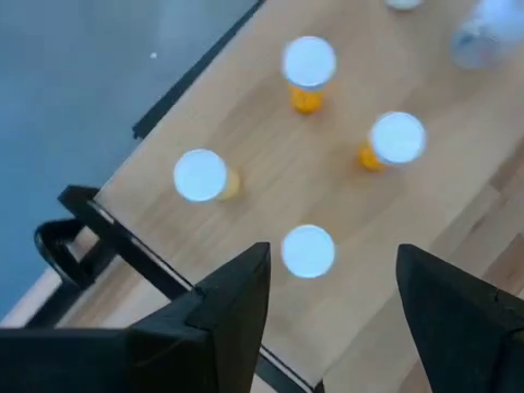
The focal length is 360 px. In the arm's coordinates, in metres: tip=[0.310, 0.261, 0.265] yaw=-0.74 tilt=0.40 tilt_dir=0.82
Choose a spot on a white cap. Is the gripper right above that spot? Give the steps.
White cap: at (307, 245)
Where the gripper would land: (328, 245)
Error right in the picture ≈ -0.011 m
Error up in the picture ≈ 0.001 m
Picture right, in the arm's axes = (cos(yaw), sin(yaw)) = (cos(-0.74), sin(-0.74)) = (0.738, -0.674)
Picture up, in the arm's axes = (-sin(yaw), cos(yaw)) = (0.674, 0.738)
Move = error right × picture right + error up × picture up = -0.011 × (0.738, -0.674) + 0.001 × (0.674, 0.738) = (-0.007, 0.008) m
Goal = tip + move = (0.310, 0.261) + (-0.007, 0.008) = (0.303, 0.269) m
Distance to move = √((-0.007)² + 0.008²) = 0.011 m
Lined up (within 0.02 m)? 0.011 < 0.02, so yes
